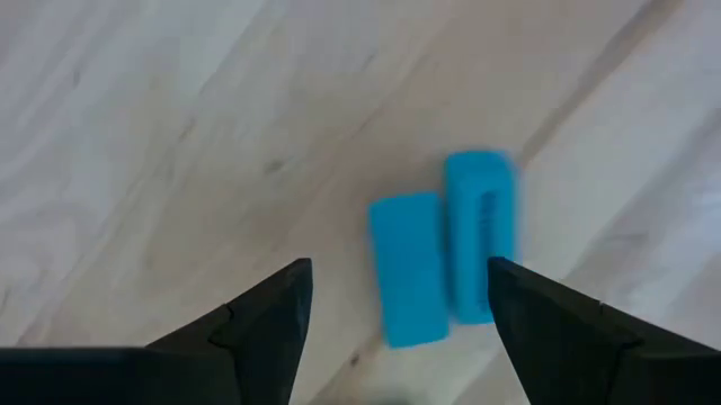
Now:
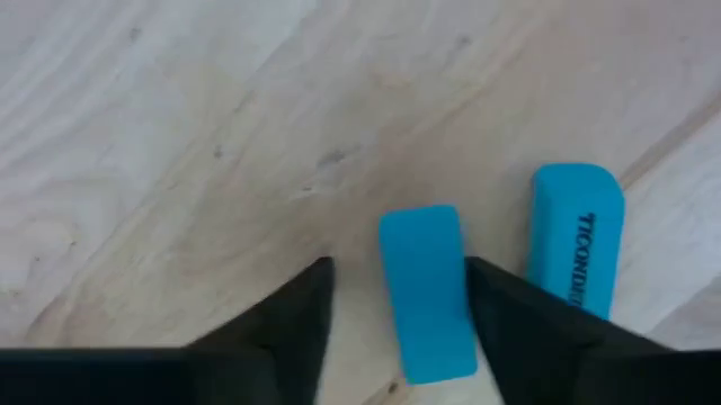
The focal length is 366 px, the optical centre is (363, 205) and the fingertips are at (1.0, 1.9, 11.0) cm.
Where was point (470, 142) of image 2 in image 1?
[388, 141]
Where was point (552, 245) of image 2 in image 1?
[461, 223]
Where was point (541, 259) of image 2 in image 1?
[454, 234]
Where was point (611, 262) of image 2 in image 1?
[509, 230]
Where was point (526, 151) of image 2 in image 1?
[435, 142]
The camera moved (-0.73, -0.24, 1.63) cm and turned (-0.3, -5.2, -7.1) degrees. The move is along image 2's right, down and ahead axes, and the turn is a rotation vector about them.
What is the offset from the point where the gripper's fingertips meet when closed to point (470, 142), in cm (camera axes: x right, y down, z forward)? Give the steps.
Match in image 1: (388, 141)
Lens distortion: small
Without the rotation = (388, 141) rotated by (0.3, 5.2, 7.1) degrees = (430, 144)
Disparity in x = 430 - 470 = -40 px
Pixels from centre = 430 - 363 = 67 px
Depth = (focal length × move right - pixels from centre × move ahead) / disparity = (366 × (-0.73) - 67 × 1.63) / (-40) = (-267.18 - 109.21) / (-40) = -376.39 / (-40) = 9.4 cm
Right of the camera = (x - centre x) × depth / focal length = (470 - 363) × 9.4 / 366 = 2.7 cm
Down from the camera = (y - centre y) × depth / focal length = (142 - 205) × 9.4 / 366 = -1.6 cm
From the fingertips = (right, down, depth) - fingertips = (2.7, -1.6, 9.4) - (1.0, 1.9, 11.0) = (1.7, -3.5, -1.6) cm
Would the fingertips close on that exact spot? no
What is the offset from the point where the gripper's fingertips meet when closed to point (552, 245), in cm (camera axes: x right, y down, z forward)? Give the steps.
Match in image 1: (461, 223)
Lens distortion: small
Without the rotation = (461, 223) rotated by (0.3, 5.2, 7.1) degrees = (494, 236)
Disparity in x = 494 - 552 = -58 px
Pixels from centre = 494 - 363 = 131 px
Depth = (focal length × move right - pixels from centre × move ahead) / disparity = (366 × (-0.73) - 131 × 1.63) / (-58) = (-267.18 - 213.53) / (-58) = -480.71 / (-58) = 8.3 cm
Right of the camera = (x - centre x) × depth / focal length = (552 - 363) × 8.3 / 366 = 4.3 cm
Down from the camera = (y - centre y) × depth / focal length = (245 - 205) × 8.3 / 366 = 0.9 cm
From the fingertips = (right, down, depth) - fingertips = (4.3, 0.9, 8.3) - (1.0, 1.9, 11.0) = (3.3, -1.0, -2.7) cm
Would the fingertips close on that exact spot? no
